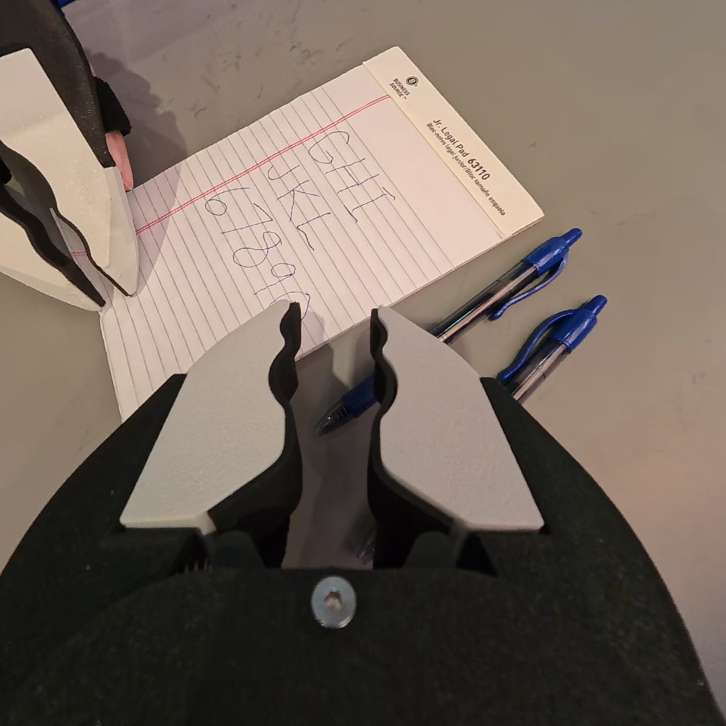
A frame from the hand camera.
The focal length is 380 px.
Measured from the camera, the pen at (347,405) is 155 millimeters away.
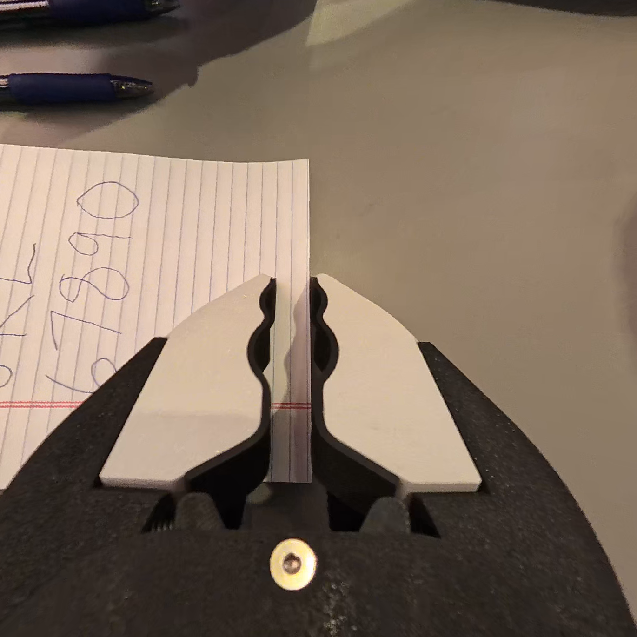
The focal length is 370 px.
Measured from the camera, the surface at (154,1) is 159 millimeters away.
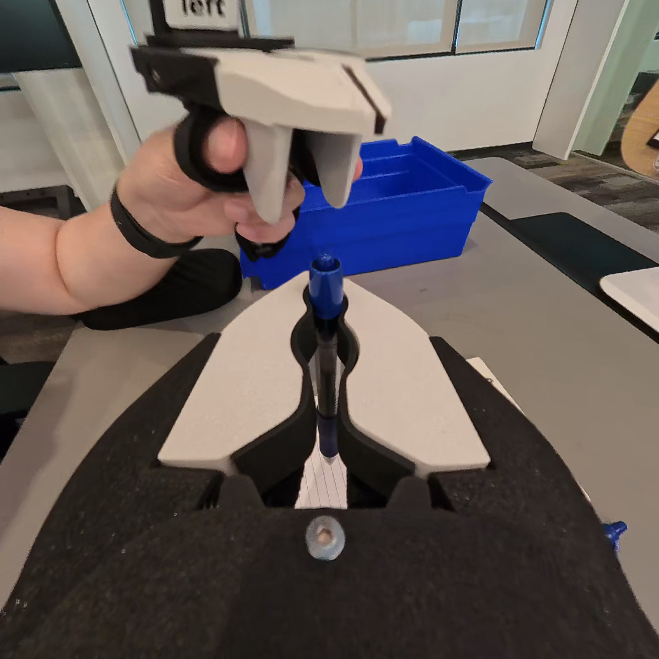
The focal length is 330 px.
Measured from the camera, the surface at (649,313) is 339 millimeters away.
